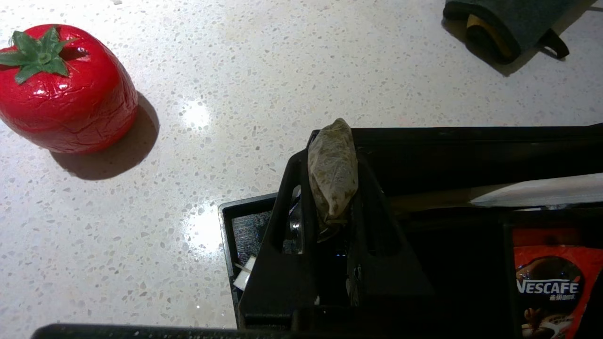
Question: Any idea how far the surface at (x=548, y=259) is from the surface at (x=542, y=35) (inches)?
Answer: 9.0 in

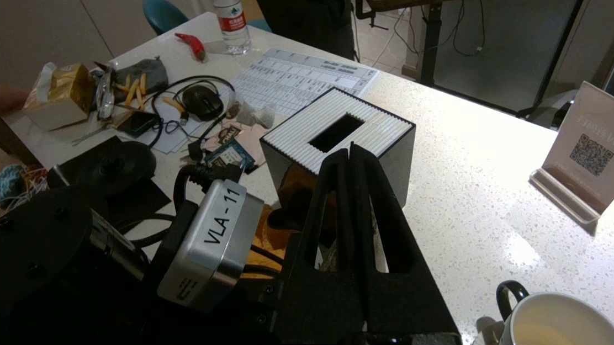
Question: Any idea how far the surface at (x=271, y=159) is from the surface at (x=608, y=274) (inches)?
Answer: 17.2 in

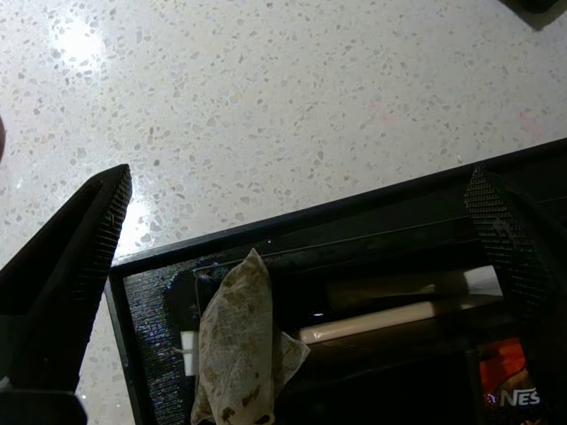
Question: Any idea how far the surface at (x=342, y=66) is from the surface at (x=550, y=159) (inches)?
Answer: 4.9 in

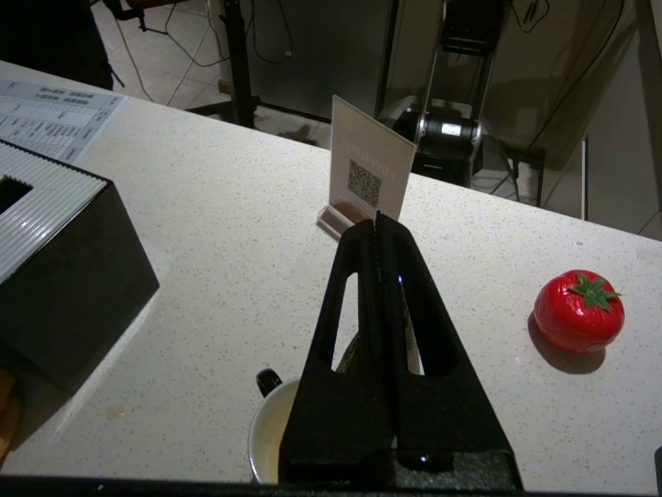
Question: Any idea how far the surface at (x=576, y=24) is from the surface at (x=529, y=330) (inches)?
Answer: 52.9 in

